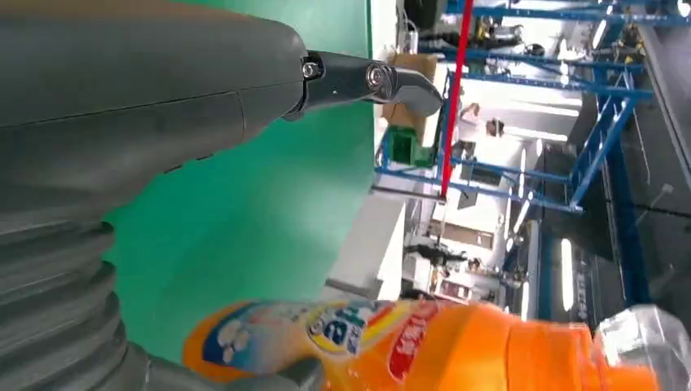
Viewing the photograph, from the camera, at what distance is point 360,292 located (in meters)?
1.603

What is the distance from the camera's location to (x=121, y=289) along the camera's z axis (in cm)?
33.5

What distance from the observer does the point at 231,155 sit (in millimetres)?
457

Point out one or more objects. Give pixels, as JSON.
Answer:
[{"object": "bottle", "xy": [423, 346]}]
